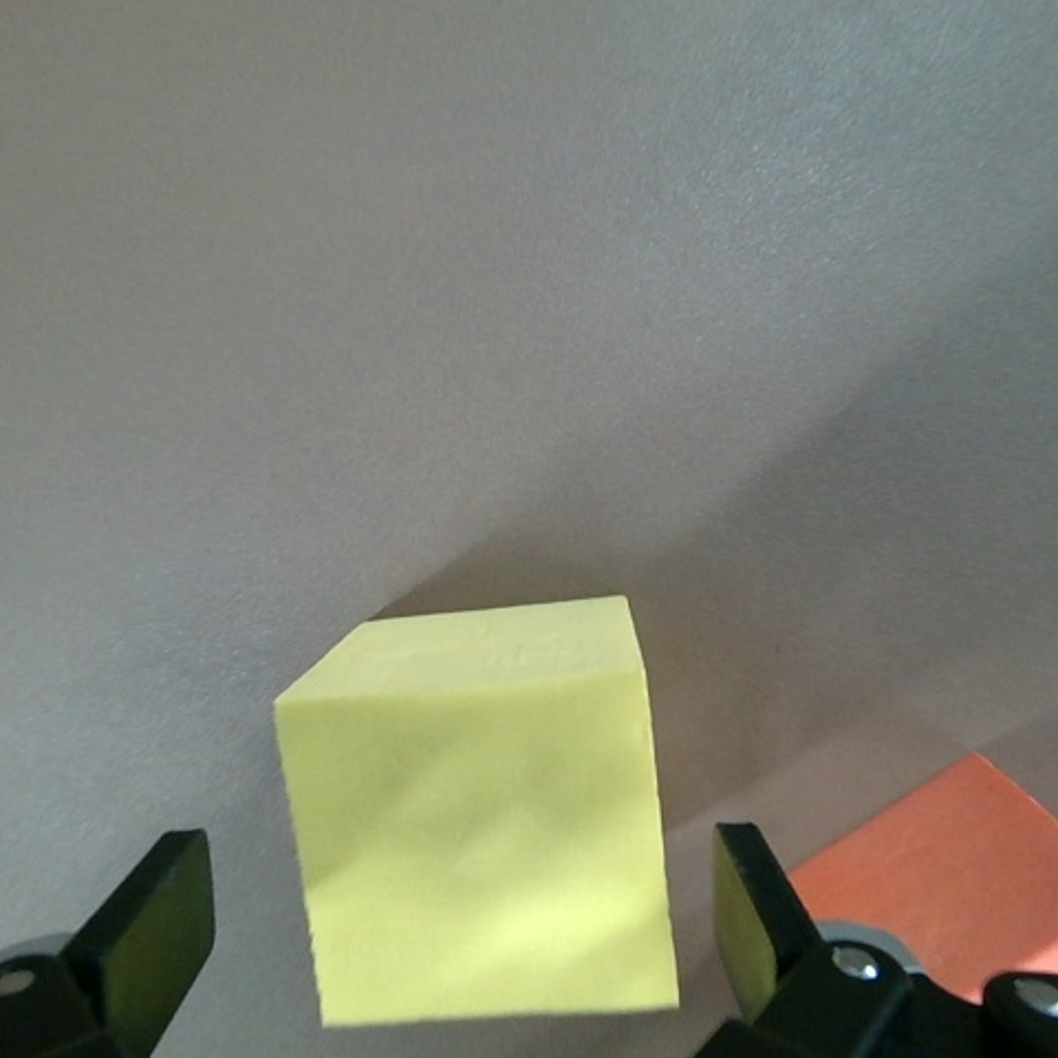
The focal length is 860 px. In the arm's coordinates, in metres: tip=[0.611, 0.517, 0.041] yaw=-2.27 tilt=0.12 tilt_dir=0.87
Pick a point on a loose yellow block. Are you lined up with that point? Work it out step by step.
Loose yellow block: at (481, 805)
Spot straight below the gripper: (462, 843)
Offset right in the image ≈ 0.007 m
Offset up in the image ≈ 0.018 m
Image right, in the arm's axes = (cos(yaw), sin(yaw)) = (cos(-2.27), sin(-2.27)) = (-0.644, -0.765)
Image up, in the arm's axes = (-sin(yaw), cos(yaw)) = (0.765, -0.644)
Move = offset right × image right + offset up × image up = 0.007 × (-0.644, -0.765) + 0.018 × (0.765, -0.644) = (0.009, -0.017) m
Target = tip + move = (0.611, 0.517) + (0.009, -0.017) = (0.620, 0.500) m
Distance to move = √(0.009² + (-0.017)²) = 0.019 m
Lined up (within 0.02 m)? 0.019 < 0.02, so yes
